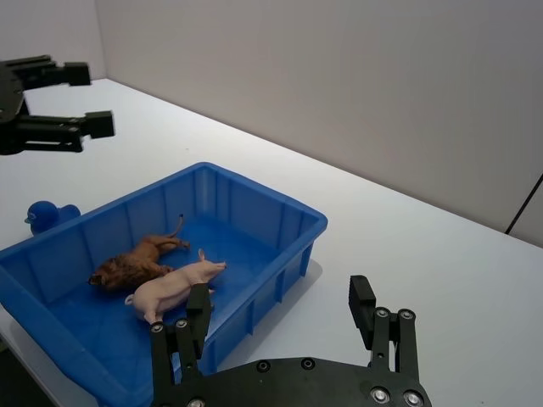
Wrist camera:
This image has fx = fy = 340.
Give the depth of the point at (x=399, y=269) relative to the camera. approx. 15.5 inches
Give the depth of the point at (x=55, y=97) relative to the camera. approx. 28.0 inches
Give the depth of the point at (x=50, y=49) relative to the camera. approx. 29.1 inches
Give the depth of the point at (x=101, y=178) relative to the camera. approx. 19.0 inches
